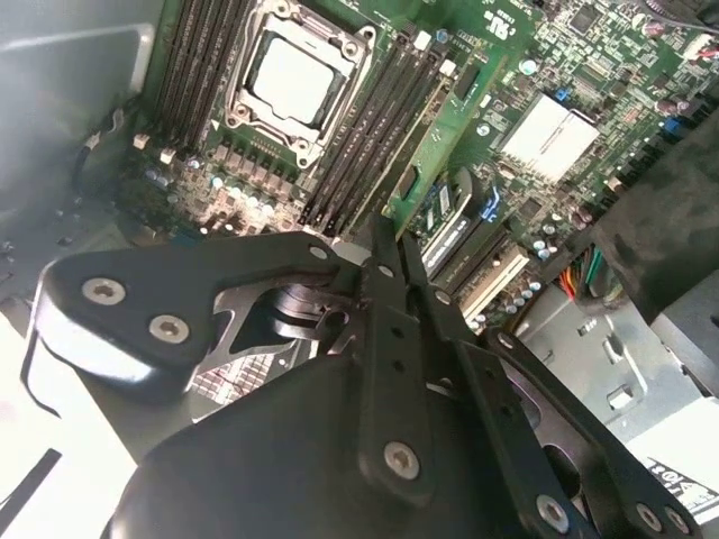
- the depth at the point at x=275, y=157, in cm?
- Looks like 31.9 cm.
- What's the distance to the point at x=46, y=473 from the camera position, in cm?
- 134.7 cm, roughly.
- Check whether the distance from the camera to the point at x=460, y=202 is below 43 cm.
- Yes
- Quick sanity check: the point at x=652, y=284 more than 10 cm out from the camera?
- Yes
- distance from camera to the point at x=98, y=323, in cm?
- 6.9 cm.
